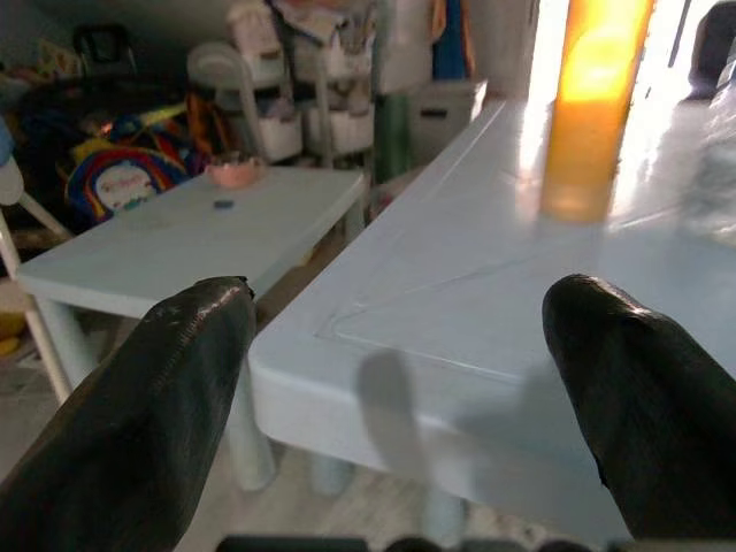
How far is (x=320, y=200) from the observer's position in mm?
1093

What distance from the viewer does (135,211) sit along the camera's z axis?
1.102m

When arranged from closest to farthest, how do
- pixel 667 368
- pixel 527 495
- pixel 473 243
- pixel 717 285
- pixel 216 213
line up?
1. pixel 667 368
2. pixel 527 495
3. pixel 717 285
4. pixel 473 243
5. pixel 216 213

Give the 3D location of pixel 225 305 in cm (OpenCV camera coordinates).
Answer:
(-2.7, 0.6, 8.8)

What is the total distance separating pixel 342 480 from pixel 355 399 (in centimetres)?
76.1

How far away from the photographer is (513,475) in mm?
169

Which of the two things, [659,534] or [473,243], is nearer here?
[659,534]

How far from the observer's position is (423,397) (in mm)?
192

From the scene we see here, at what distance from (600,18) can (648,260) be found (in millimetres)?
151

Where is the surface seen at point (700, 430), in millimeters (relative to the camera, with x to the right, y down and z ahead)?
(43, 20, 60)

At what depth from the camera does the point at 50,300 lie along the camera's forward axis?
88.3 centimetres

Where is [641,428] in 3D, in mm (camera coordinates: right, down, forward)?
(41, 23, 70)

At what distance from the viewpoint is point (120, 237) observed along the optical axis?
3.200 feet

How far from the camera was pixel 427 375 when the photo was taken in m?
0.204

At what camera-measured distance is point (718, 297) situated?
245 millimetres

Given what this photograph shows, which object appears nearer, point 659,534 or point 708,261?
point 659,534

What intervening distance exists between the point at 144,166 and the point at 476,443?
1366mm

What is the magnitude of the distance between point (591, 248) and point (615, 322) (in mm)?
247

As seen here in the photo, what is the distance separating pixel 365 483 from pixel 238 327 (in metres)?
0.909

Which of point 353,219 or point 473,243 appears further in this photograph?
point 353,219

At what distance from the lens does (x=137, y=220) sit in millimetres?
1048

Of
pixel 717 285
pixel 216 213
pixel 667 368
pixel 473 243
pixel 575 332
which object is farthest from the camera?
pixel 216 213

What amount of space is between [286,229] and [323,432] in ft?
2.570
